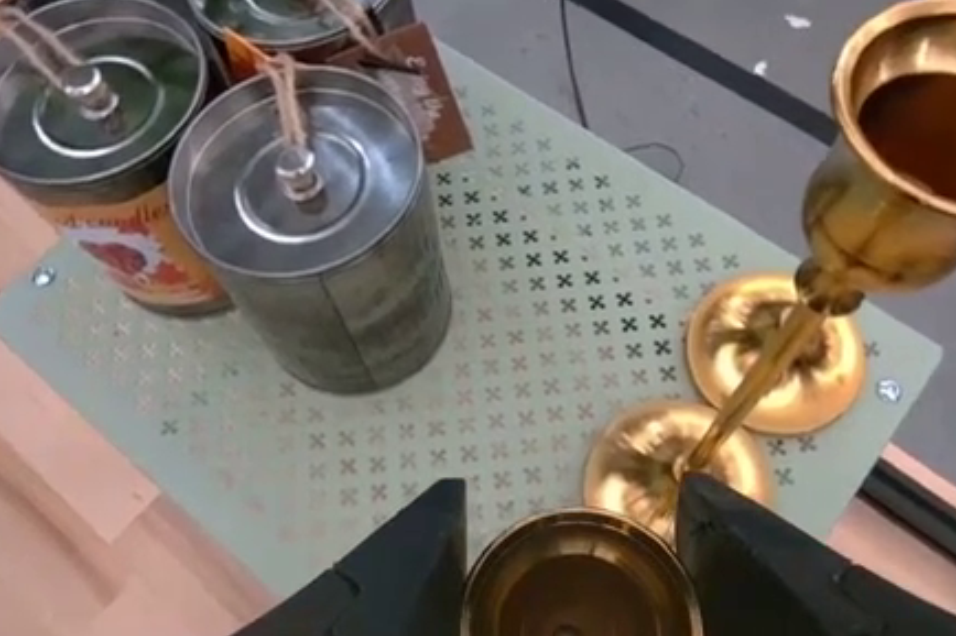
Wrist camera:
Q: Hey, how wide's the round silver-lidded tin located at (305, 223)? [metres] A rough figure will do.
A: 0.07
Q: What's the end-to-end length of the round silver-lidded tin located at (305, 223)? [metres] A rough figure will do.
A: 0.11
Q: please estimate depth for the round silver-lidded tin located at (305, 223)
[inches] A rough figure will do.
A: 8
